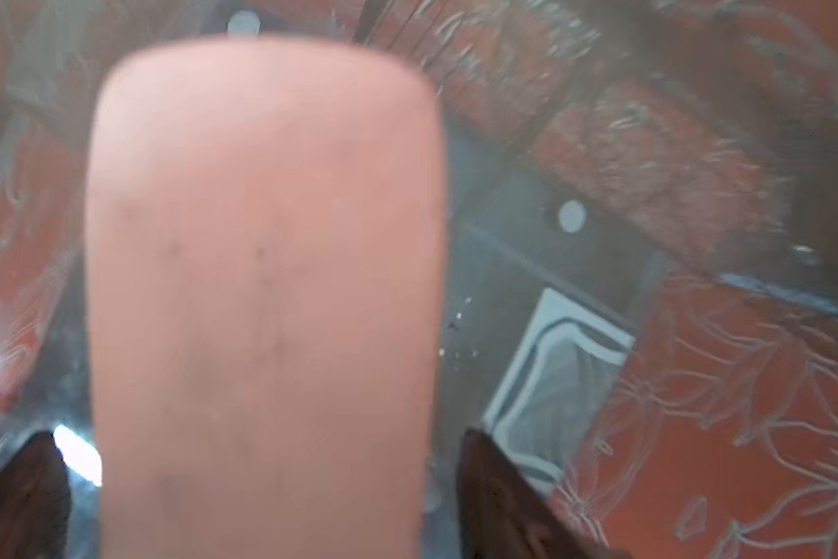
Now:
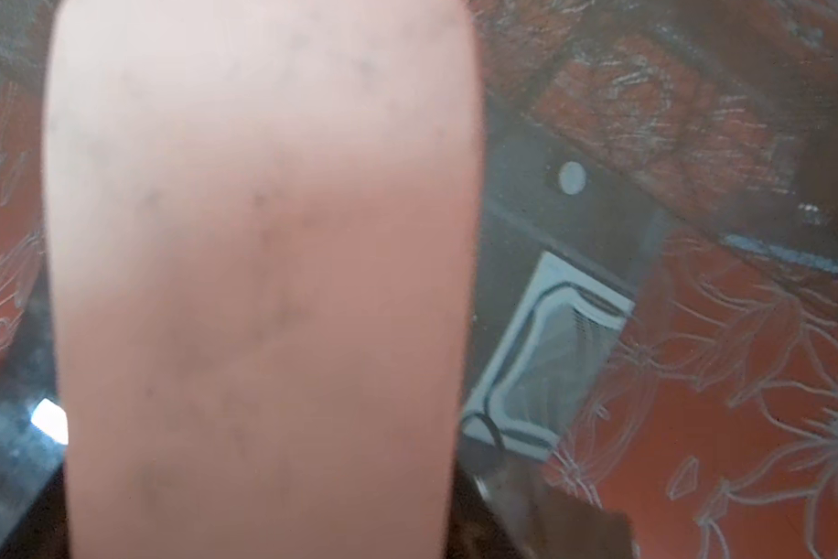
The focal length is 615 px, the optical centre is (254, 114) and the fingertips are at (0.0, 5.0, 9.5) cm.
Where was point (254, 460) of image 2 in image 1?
[255, 468]
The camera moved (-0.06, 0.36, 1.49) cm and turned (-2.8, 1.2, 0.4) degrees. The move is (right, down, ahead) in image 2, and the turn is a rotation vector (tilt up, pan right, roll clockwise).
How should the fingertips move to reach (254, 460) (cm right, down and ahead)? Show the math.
Same point in image 1: (255, 468)
Lens distortion: small, but non-square pixels can throw off triangulation
Estimated depth ≈ 7.2 cm
Right of the camera ≈ 0.0 cm
Down from the camera ≈ 3.8 cm
Offset = (right, down, depth) − fingertips = (0.0, 3.8, 7.2) − (0.0, 5.0, 9.5) = (0.0, -1.2, -2.3) cm
Between the fingers? no
